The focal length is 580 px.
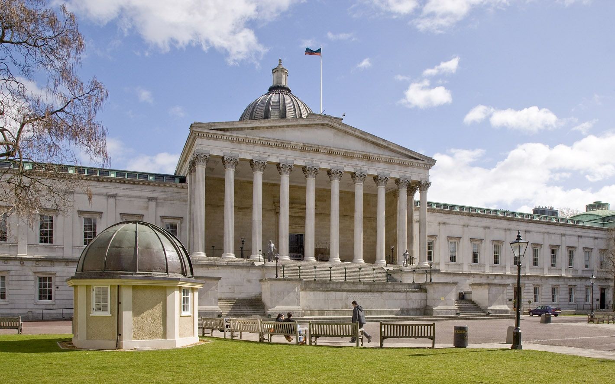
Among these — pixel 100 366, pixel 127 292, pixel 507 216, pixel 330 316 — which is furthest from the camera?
pixel 507 216

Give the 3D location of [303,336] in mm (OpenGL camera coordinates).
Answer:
(-146, -5738, -22906)

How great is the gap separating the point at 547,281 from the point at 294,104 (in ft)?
117

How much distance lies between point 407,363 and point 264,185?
38.8m

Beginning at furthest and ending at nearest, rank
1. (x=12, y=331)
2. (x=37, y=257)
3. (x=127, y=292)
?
1. (x=37, y=257)
2. (x=12, y=331)
3. (x=127, y=292)

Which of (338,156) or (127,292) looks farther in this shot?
(338,156)

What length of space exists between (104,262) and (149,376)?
6788 millimetres

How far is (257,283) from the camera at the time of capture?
40938 millimetres

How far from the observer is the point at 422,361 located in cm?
1662

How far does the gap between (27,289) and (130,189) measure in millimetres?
11034

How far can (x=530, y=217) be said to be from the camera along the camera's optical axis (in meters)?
69.2

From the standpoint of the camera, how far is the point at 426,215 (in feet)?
175

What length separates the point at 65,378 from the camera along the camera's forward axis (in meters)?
13.1

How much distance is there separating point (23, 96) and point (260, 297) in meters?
22.5

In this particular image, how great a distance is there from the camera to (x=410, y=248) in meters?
51.6

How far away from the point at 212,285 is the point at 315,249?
22.4 m

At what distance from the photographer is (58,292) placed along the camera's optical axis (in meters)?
43.8

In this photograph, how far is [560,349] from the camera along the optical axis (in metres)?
21.0

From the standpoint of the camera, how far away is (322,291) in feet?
125

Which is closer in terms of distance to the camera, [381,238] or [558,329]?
[558,329]

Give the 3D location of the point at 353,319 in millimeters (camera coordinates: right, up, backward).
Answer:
(1842, -5142, -23312)

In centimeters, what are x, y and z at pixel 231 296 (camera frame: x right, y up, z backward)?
(-526, -717, -3981)

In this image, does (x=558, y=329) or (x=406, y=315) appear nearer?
(x=558, y=329)
